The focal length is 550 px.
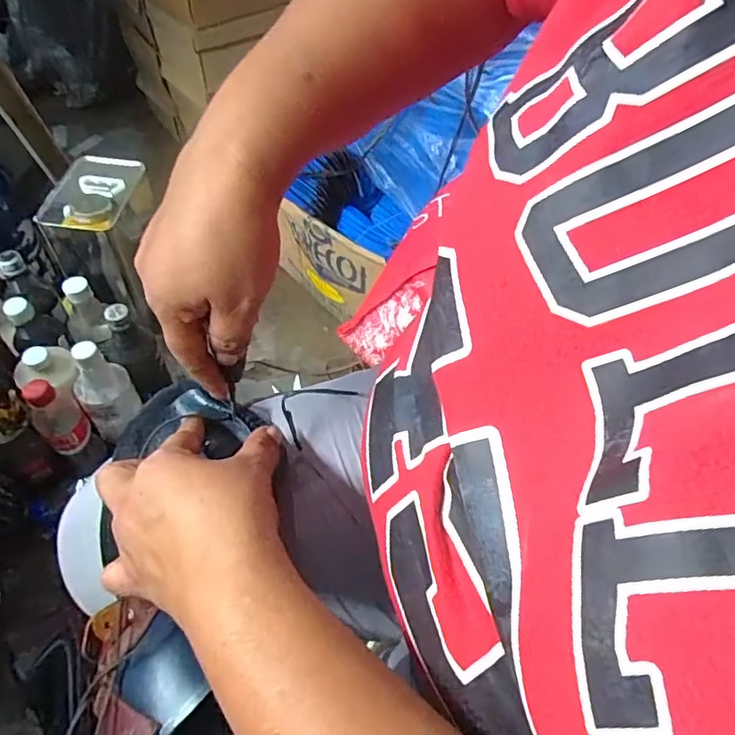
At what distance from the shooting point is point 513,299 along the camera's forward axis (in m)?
0.168

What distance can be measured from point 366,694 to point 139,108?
1372mm

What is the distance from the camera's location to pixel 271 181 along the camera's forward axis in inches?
10.17

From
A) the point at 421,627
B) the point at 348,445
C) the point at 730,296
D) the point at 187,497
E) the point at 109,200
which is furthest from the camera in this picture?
the point at 109,200

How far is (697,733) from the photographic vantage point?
0.106 meters

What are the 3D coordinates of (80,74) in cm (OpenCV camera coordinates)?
(-64.5, -65.9, 123.7)

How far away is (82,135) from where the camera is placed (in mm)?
1220

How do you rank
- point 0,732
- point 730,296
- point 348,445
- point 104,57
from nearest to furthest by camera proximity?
point 730,296
point 348,445
point 0,732
point 104,57

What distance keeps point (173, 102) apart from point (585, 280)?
1155mm

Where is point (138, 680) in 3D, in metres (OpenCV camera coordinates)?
(-0.128, 0.174, 0.307)

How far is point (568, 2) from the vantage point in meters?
0.174

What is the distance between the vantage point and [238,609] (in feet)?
0.718

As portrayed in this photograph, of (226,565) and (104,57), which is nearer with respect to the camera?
(226,565)

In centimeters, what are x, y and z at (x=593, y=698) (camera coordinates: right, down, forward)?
(5.1, 7.4, 12.3)

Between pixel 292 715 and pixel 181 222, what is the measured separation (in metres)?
0.214

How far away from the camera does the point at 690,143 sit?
137 mm

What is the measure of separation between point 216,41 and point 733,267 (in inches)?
39.33

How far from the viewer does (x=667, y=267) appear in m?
0.142

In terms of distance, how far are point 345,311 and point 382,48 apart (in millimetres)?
646

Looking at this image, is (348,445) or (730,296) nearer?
(730,296)

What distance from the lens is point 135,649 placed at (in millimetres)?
317

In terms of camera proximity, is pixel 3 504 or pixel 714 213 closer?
pixel 714 213

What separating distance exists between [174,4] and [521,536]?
1.008m
